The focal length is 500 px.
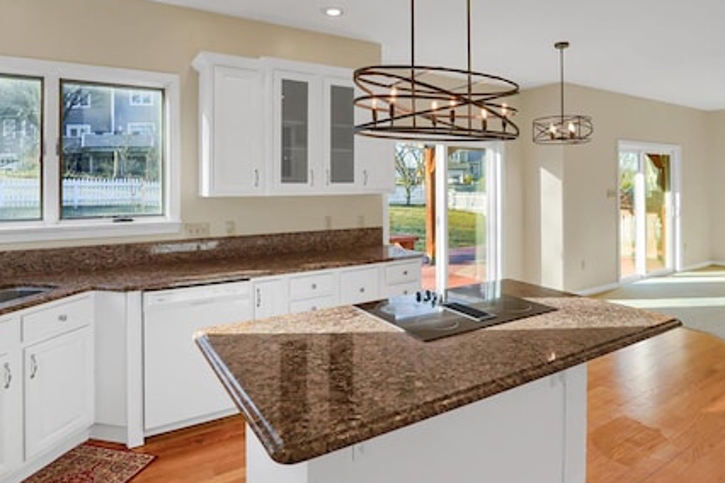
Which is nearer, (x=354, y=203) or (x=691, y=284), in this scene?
(x=354, y=203)

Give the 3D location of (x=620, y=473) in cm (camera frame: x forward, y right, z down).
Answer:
(261, 133, 119)

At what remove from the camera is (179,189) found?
3586mm

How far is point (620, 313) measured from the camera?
7.03 ft

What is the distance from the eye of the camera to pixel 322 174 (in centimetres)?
383

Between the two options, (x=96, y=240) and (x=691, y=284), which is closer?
(x=96, y=240)

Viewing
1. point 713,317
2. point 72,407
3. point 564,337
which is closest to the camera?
point 564,337

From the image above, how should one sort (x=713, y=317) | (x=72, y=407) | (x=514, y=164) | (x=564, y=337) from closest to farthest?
(x=564, y=337), (x=72, y=407), (x=713, y=317), (x=514, y=164)

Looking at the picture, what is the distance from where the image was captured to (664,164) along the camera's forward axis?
25.1 ft

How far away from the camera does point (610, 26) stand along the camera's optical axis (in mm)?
3875

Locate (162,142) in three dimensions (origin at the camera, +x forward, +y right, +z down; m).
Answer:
(3.62, -1.44, -0.73)

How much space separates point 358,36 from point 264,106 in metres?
1.19

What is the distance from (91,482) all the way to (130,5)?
291 centimetres

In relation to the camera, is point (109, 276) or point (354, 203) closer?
point (109, 276)

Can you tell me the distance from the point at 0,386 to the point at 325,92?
265 centimetres

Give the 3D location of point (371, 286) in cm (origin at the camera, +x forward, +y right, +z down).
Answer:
(369, 7, 32)

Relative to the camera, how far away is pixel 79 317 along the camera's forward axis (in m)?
2.81

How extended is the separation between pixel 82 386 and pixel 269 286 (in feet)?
3.76

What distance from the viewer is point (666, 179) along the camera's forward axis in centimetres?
771

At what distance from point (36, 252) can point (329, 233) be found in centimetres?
205

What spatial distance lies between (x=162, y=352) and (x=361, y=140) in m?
2.14

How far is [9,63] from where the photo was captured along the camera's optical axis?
3056mm

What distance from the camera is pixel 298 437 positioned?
116 centimetres
